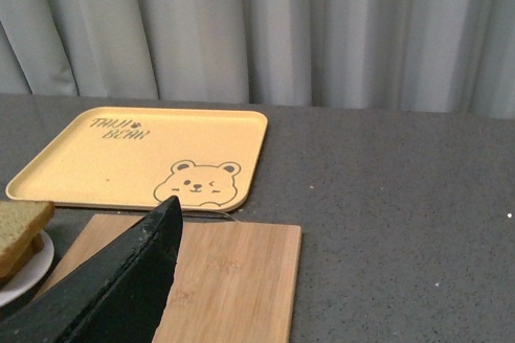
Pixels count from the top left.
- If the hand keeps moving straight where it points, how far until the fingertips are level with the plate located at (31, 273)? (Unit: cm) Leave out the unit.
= 19
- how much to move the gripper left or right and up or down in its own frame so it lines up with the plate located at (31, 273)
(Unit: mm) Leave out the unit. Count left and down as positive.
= 280, 267
